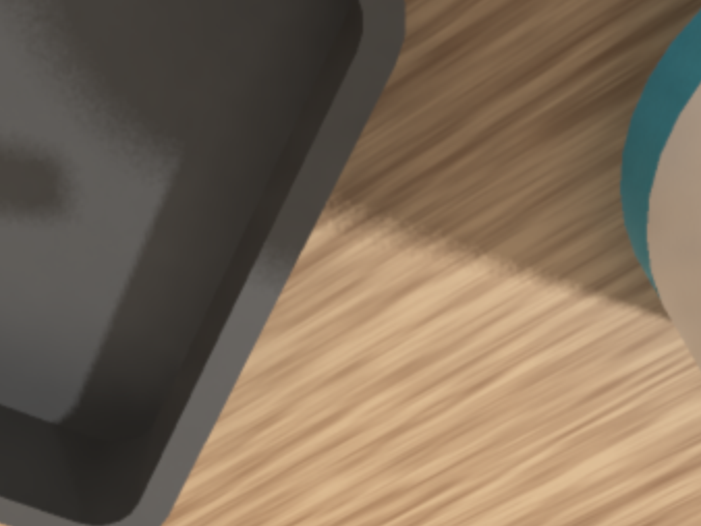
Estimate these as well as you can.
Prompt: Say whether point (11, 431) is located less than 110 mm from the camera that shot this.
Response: nope

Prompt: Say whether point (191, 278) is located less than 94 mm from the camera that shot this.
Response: nope

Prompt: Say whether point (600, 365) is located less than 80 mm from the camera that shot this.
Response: nope

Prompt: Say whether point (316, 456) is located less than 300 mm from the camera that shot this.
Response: yep

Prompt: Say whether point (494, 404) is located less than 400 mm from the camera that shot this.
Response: yep

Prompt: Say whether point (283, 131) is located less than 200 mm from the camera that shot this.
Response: yep

